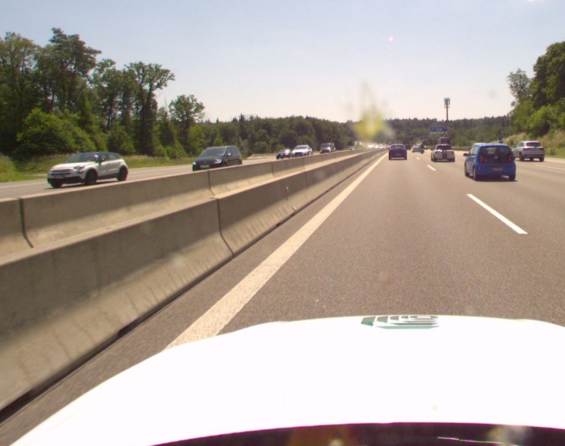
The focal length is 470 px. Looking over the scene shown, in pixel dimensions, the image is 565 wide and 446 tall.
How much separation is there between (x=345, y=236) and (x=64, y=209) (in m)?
4.10

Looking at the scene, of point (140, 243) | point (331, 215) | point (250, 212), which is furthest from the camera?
point (331, 215)

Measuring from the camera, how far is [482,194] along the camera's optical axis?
40.9 feet

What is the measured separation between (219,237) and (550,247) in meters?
4.51

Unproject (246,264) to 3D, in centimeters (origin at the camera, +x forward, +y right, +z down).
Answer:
(640, -36, 48)

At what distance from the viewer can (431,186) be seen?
1529 cm

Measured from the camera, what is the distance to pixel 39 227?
7.33 metres

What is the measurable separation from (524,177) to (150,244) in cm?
1710

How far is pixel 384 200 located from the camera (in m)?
12.1

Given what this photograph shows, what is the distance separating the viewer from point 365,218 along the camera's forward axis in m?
9.41

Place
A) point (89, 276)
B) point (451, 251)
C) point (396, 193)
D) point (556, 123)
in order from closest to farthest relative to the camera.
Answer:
point (89, 276) < point (451, 251) < point (396, 193) < point (556, 123)

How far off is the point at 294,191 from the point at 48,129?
67588 millimetres

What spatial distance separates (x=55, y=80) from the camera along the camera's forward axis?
8129 centimetres

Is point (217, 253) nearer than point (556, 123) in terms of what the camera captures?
Yes

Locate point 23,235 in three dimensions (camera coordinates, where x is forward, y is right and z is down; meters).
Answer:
(7.12, -3.17, 0.07)

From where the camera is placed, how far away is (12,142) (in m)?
75.7

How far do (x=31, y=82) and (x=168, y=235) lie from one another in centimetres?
8073

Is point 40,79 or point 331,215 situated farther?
point 40,79

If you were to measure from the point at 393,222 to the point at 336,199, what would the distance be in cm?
395

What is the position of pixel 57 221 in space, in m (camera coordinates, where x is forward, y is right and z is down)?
(7.68, -3.03, -0.11)

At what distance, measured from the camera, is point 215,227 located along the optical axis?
6610mm

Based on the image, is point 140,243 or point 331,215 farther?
point 331,215

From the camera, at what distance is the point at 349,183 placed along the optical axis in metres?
17.6
